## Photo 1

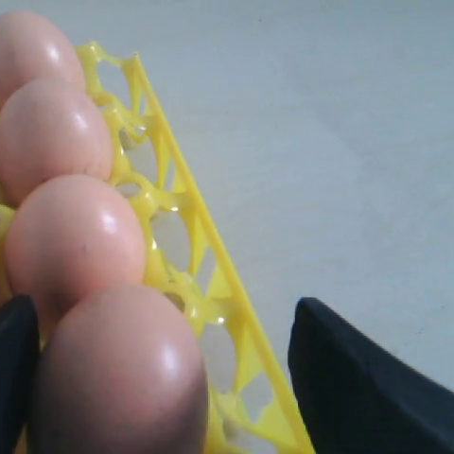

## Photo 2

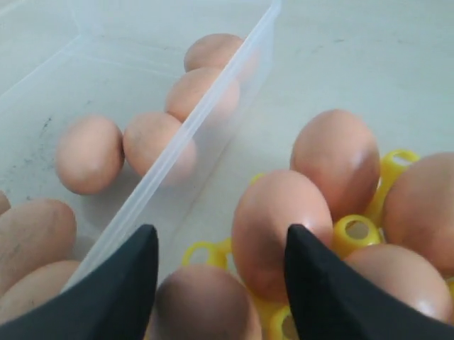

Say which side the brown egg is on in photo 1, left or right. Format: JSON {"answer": "left"}
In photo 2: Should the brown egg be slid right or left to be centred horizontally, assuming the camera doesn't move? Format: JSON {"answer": "left"}
